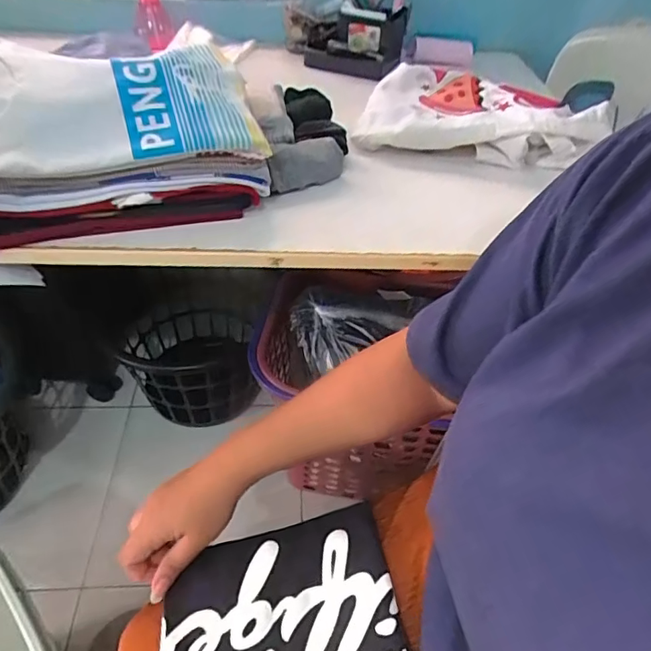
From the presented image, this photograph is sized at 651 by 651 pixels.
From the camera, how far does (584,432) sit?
0.24 m

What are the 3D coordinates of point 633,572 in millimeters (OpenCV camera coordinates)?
(125, 100, 206)

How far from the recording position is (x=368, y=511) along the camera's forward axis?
482 mm

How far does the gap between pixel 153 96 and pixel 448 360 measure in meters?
0.37

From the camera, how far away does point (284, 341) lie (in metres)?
0.97

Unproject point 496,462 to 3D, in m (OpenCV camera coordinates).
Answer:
(0.093, 0.074, 0.276)

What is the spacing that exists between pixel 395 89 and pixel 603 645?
26.85 inches

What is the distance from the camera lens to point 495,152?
0.66m

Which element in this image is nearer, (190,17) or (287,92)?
(287,92)

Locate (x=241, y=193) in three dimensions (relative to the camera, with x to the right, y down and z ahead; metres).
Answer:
(-0.089, -0.139, 0.534)

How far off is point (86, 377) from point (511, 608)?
107.2 cm

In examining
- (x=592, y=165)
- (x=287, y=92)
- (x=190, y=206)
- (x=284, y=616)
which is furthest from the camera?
(x=287, y=92)

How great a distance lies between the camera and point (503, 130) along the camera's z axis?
2.051ft

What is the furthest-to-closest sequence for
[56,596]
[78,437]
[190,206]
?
[78,437] > [56,596] > [190,206]

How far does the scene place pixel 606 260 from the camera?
241mm

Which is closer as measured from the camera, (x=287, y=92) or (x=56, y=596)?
(x=287, y=92)

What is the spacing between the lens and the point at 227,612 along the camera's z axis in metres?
0.42

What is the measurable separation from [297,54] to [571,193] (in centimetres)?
79.5

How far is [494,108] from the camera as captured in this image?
2.207 feet

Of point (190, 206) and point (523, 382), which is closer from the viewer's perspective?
point (523, 382)

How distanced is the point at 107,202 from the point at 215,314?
775 mm

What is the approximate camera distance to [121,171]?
478 millimetres

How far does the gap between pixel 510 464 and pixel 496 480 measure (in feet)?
0.04
